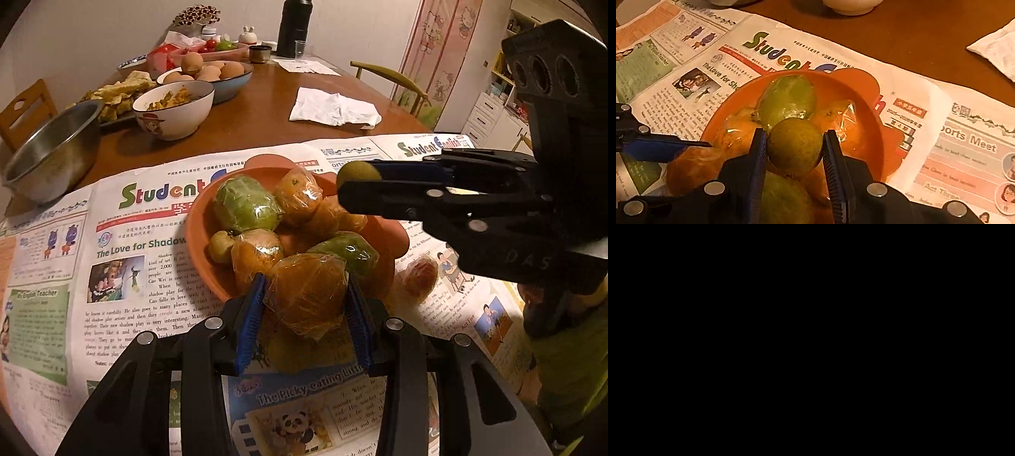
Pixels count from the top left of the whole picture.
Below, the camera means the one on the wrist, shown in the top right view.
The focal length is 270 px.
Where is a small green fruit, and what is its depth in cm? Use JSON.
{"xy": [794, 145], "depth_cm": 11.0}
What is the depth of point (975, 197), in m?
0.14
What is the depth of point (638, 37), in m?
0.40
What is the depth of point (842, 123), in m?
0.17
